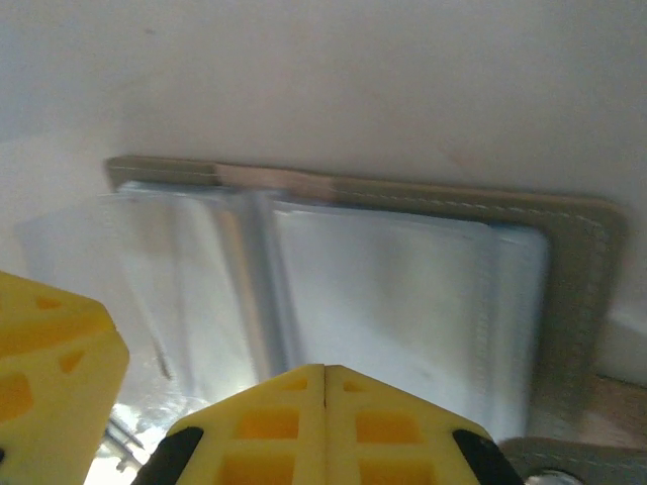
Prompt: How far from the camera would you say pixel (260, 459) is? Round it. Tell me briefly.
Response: 6 cm from the camera.

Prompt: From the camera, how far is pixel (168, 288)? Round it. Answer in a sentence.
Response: It's 16 cm away.

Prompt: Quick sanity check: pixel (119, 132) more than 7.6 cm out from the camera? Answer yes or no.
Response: Yes.

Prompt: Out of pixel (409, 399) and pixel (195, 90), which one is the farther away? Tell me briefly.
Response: Pixel (195, 90), I'd say.

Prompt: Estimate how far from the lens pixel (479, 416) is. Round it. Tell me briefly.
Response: Approximately 10 cm.

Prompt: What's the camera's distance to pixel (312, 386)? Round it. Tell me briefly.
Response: Estimated at 8 cm.

